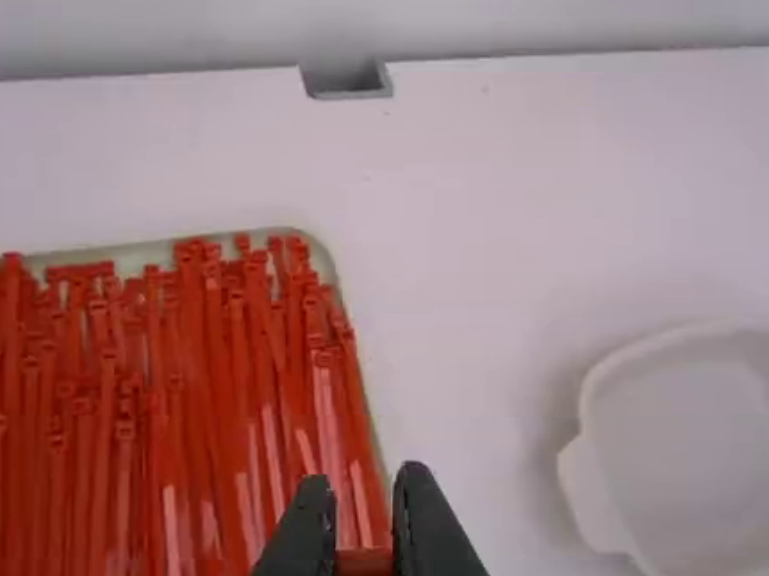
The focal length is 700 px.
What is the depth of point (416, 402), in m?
0.415
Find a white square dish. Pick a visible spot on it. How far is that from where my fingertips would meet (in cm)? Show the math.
Where the fingertips would meet: at (366, 505), depth: about 9.5 cm
White square dish: at (589, 434), depth: about 38.7 cm
Forward = object depth - fingertip depth = 38.7 - 9.5 = 29.2 cm
Right of the fingertips: about 12.6 cm
Down from the fingertips: about 6.7 cm
Straight-line distance = sqrt(forward^2 + right^2 + down^2) = sqrt(29.2^2 + 12.6^2 + 6.7^2) = 32.5 cm
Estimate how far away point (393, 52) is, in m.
0.543
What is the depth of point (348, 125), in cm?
49.1
